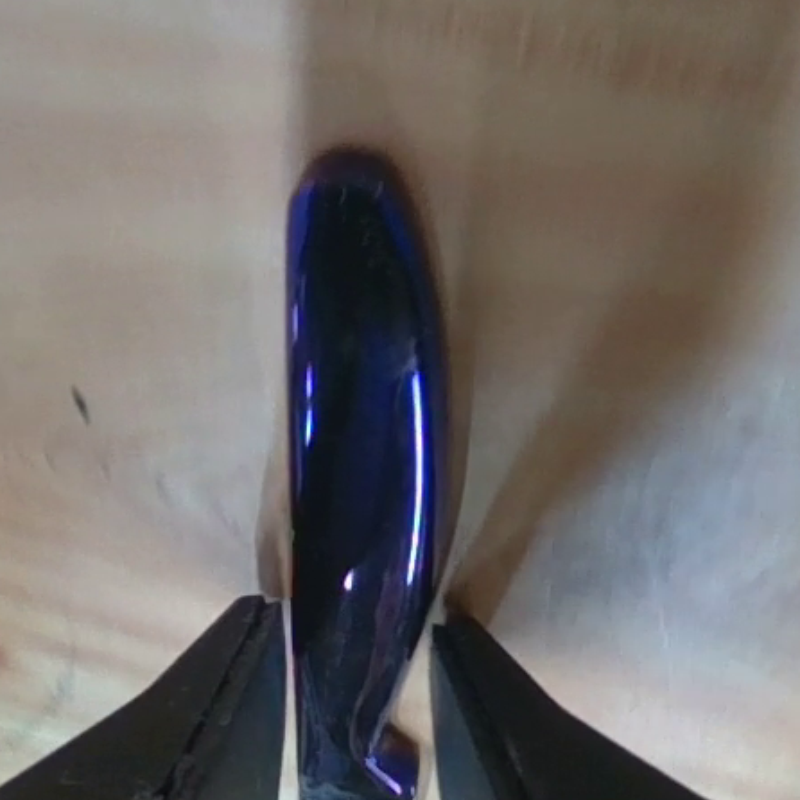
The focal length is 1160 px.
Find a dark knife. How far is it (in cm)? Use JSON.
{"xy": [365, 311], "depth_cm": 10.7}
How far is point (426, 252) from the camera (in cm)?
10.5
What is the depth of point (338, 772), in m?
0.163
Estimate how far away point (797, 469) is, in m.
0.116
